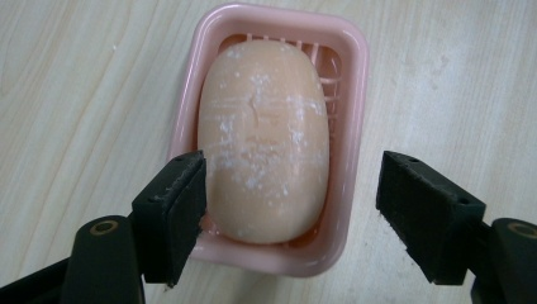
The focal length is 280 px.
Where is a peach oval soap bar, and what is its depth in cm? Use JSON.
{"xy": [264, 126], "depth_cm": 11.3}
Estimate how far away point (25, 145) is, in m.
0.162
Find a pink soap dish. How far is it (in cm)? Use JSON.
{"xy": [321, 34], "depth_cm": 13.6}
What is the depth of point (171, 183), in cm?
7.3
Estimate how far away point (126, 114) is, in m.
0.162
